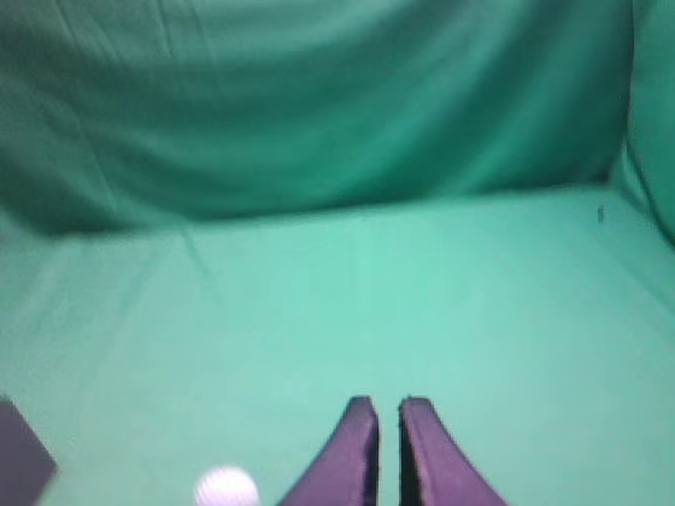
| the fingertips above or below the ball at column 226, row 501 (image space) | above |
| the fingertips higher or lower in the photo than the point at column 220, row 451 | higher |
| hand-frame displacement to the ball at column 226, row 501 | left by 9.1 cm / down by 20.1 cm / forward by 16.9 cm |
